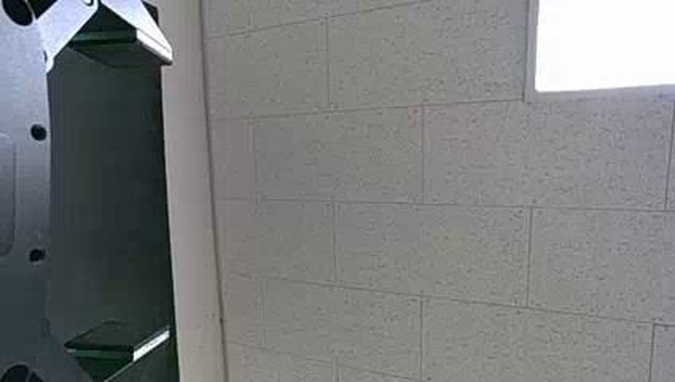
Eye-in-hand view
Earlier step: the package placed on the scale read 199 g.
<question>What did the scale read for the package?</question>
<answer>The scale read 199 g.</answer>
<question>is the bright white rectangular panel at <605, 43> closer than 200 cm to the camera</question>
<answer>yes</answer>
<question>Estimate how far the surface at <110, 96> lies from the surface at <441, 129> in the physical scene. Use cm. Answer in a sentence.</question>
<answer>The real-world distance between the surface at <441, 129> and the surface at <110, 96> is approximately 90.6 cm.</answer>
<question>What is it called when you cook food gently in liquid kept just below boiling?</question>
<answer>Simmering</answer>
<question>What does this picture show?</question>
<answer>It shows a speckled, tiled ceiling with a bright light in one corner and dark gripper parts along the left side.</answer>
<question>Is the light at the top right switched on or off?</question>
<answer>Switched on</answer>
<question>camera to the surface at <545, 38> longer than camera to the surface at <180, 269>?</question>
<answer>no</answer>
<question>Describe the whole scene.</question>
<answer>The camera is looking up at a pale ceiling made of rectangular speckled tiles, with a glowing white panel at the top right. On the left are dark mechanical parts with round holes and two jaw-like pieces, in front of a dark area and a plain pale strip.</answer>
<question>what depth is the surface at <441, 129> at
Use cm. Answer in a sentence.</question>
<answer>From where the picture was taken, the surface at <441, 129> is about 100.7 cm away.</answer>
